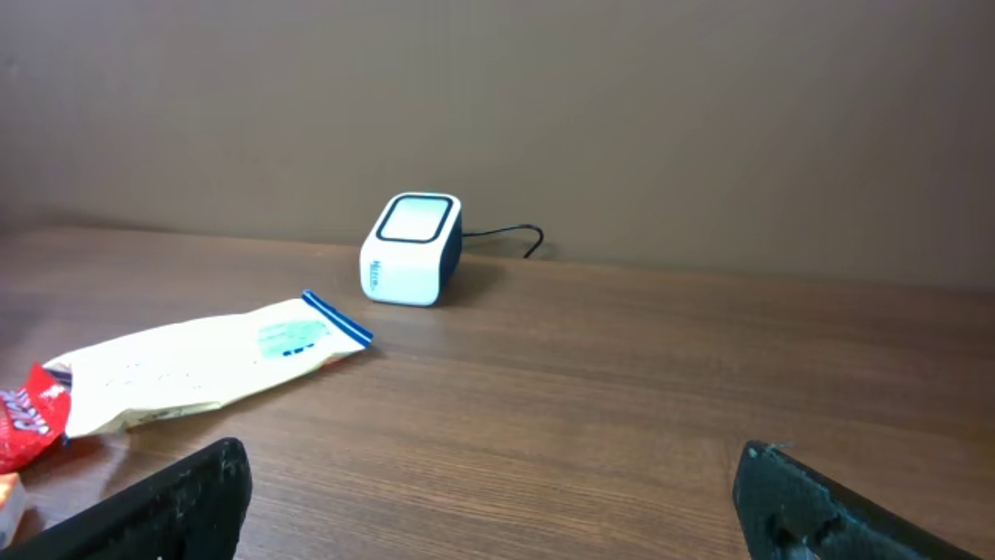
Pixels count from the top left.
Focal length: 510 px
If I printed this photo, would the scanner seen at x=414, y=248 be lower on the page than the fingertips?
no
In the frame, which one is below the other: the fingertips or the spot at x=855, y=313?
the fingertips
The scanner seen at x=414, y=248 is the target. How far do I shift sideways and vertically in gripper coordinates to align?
83 millimeters to the left, then 116 millimeters down
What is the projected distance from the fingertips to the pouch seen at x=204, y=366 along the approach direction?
254 millimeters
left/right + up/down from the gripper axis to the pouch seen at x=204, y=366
227 millimeters to the left, then 154 millimeters down
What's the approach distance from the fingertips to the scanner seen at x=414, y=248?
411 millimeters
